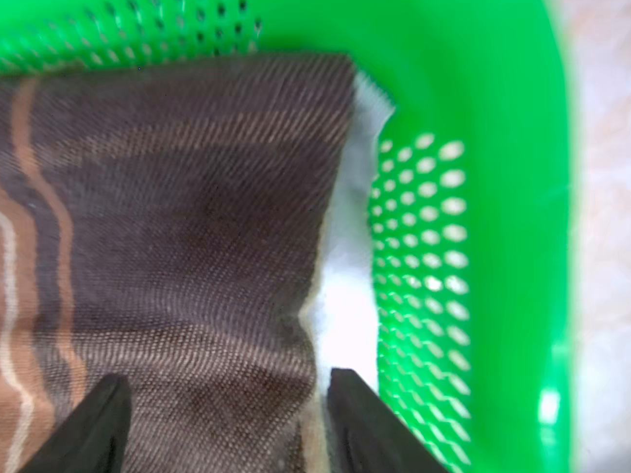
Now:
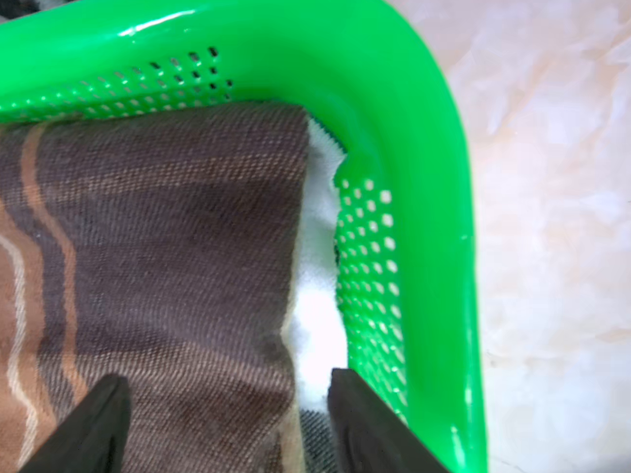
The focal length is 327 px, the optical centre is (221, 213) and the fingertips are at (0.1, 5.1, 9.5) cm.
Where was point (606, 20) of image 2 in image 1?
out of view
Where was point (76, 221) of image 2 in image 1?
[76, 189]
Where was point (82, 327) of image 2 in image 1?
[80, 304]
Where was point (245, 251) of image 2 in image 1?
[266, 223]
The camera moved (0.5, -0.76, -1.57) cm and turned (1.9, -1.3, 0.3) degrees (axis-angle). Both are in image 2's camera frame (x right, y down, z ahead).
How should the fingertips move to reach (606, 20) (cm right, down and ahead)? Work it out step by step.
In image 1: out of view, so can't triangulate
Depth ≈ 15.6 cm
Right of the camera ≈ 18.5 cm
Down from the camera ≈ -8.7 cm
Offset = (right, down, depth) - fingertips = (18.5, -8.7, 15.6) - (0.1, 5.1, 9.5) = (18.4, -13.8, 6.1) cm
Between the fingers? no
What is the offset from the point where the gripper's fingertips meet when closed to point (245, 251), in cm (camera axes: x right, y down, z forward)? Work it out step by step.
In image 1: (266, 223)
Lens distortion: small, but non-square pixels can throw off triangulation
Depth ≈ 13.4 cm
Right of the camera ≈ 1.0 cm
Down from the camera ≈ 1.4 cm
Offset = (right, down, depth) - fingertips = (1.0, 1.4, 13.4) - (0.1, 5.1, 9.5) = (0.9, -3.7, 3.9) cm
Between the fingers? no
